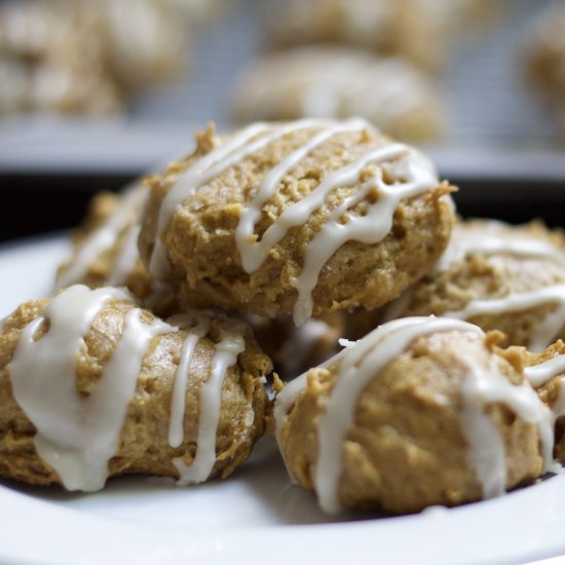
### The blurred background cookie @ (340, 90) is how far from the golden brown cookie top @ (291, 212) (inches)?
9.0

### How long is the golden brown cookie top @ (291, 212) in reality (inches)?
2.0

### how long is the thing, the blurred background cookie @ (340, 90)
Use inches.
2.6

